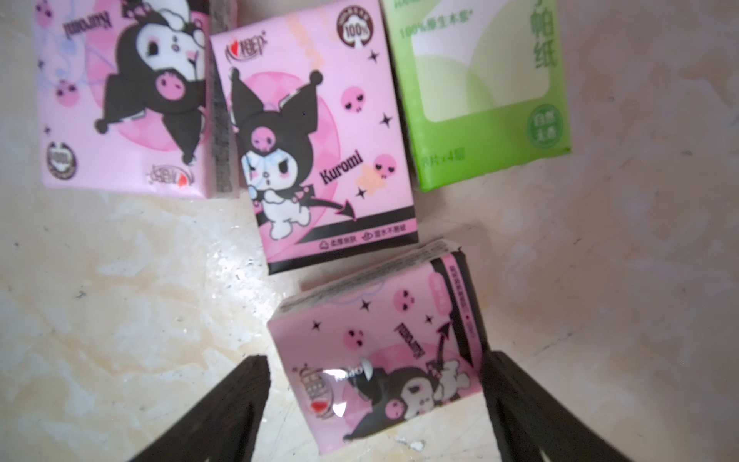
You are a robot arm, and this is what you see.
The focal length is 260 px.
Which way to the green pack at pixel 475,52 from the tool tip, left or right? Right.
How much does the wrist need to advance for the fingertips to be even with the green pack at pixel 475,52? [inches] Approximately 1.2 in.
